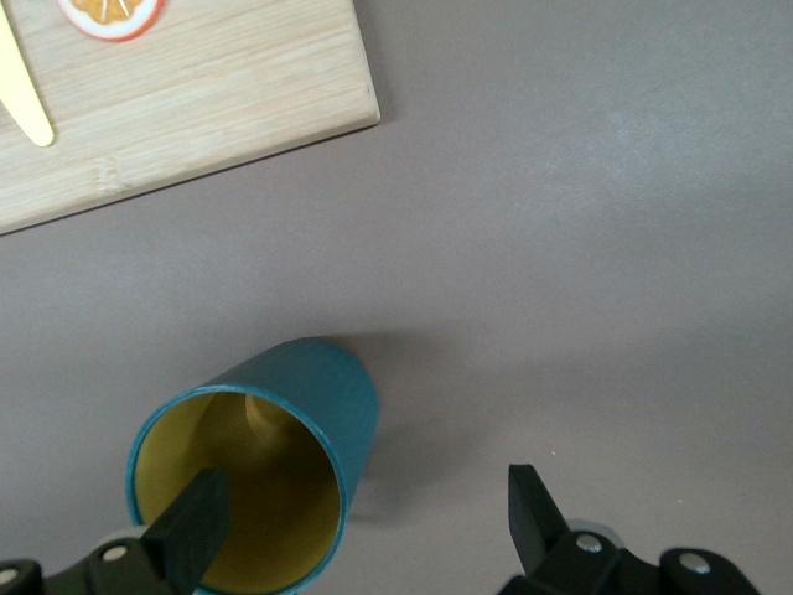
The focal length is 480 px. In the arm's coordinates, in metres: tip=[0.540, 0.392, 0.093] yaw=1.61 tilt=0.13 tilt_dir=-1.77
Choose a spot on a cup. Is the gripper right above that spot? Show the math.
Cup: at (312, 459)
Where the gripper would land: (399, 399)
Offset right in the picture ~ -0.046 m
Offset up in the picture ~ -0.031 m
Picture right, in the arm's axes = (cos(yaw), sin(yaw)) = (cos(1.61), sin(1.61)) = (-0.039, 0.999)
Picture up, in the arm's axes = (-sin(yaw), cos(yaw)) = (-0.999, -0.039)
Move = offset right * picture right + offset up * picture up = -0.046 * (-0.039, 0.999) + (-0.031) * (-0.999, -0.039) = (0.033, -0.045) m
Goal = tip + move = (0.540, 0.392) + (0.033, -0.045) = (0.573, 0.347) m
Length of the move = sqrt(0.033**2 + (-0.045)**2) = 0.056 m
Lined up (within 0.02 m)? 0.056 >= 0.02, so no
